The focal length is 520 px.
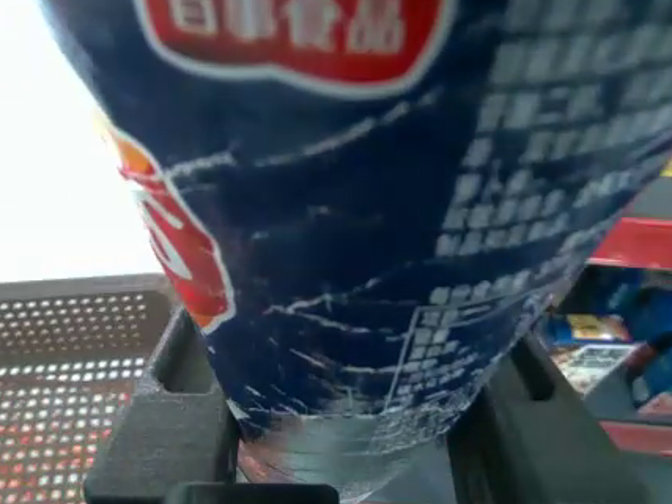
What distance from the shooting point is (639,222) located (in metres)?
0.432

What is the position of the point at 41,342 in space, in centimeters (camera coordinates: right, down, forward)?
(-25.2, 7.7, 41.7)

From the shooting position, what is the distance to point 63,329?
41.5cm

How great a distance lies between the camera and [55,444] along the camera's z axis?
1.278 feet

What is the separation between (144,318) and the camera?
42.2 centimetres

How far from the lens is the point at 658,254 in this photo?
44.1 centimetres

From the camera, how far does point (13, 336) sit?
0.412 meters

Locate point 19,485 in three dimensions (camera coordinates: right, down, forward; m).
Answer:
(-0.242, 0.179, 0.367)

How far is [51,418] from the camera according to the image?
0.402 m

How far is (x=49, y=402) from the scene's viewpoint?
410 mm

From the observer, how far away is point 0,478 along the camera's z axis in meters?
0.369
